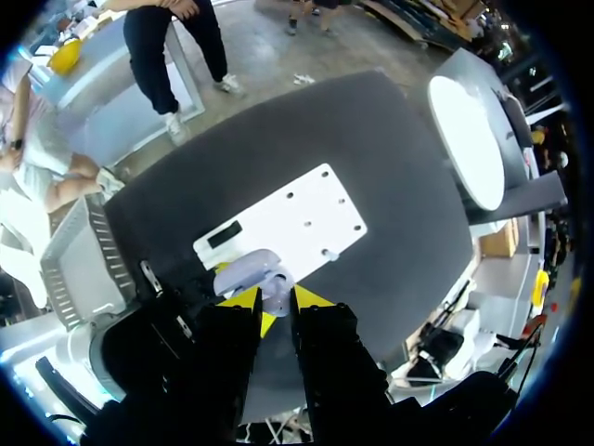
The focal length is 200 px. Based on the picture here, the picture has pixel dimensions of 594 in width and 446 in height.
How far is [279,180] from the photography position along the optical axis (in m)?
0.353

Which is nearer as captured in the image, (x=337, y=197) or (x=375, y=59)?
(x=337, y=197)

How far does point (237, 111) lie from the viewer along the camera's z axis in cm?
110.5

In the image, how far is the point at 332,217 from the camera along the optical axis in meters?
0.352

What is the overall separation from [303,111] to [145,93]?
642mm

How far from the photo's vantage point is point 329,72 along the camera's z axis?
120.6 cm

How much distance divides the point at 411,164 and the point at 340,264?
0.962 feet

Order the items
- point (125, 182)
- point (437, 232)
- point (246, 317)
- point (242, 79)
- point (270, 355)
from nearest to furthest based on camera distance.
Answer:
point (246, 317) < point (270, 355) < point (437, 232) < point (125, 182) < point (242, 79)

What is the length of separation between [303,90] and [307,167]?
195mm

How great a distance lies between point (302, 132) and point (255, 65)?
1.271 m

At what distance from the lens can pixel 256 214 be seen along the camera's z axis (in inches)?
13.39

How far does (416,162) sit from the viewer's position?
0.390 meters

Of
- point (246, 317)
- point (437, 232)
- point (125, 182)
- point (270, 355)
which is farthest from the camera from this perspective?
point (125, 182)

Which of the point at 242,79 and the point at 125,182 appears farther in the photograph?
the point at 242,79

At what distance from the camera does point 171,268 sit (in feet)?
1.032

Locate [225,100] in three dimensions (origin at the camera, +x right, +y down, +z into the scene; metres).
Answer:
(-0.397, -0.777, 1.101)

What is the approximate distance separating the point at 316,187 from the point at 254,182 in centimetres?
11.1

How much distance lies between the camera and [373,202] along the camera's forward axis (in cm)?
36.9

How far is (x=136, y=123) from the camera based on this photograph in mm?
878

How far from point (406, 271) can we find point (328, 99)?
16.71 inches

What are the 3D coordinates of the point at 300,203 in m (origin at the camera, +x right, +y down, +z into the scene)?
(0.026, -0.026, 0.349)

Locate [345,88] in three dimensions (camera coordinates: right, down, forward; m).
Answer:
(0.147, -0.315, 0.390)

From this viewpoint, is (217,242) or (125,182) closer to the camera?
(217,242)
